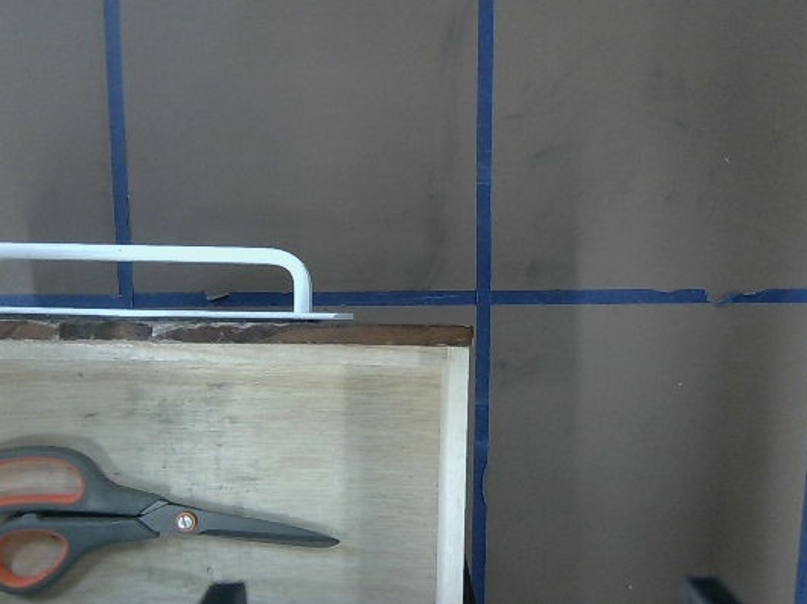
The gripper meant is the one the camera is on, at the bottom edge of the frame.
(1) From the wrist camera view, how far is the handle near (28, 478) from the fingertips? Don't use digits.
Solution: Thirty centimetres.
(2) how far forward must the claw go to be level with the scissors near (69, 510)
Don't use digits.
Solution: Twenty centimetres.
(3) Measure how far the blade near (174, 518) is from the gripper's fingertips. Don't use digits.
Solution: Twenty-five centimetres.
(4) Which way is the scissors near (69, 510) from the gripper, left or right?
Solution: Left.
